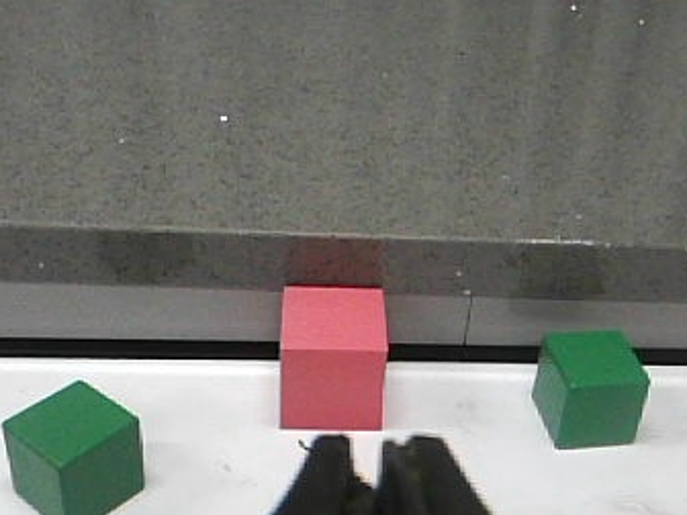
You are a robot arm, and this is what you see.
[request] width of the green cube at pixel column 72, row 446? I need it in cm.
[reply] About 7.0 centimeters, judging by the image.
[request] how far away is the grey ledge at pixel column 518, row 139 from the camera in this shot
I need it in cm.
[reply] Approximately 70.5 centimeters.
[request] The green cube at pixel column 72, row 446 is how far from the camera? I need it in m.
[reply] Depth: 0.490 meters.
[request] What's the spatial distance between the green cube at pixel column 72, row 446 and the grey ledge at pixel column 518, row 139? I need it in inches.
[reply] Best guess: 14.6 inches.
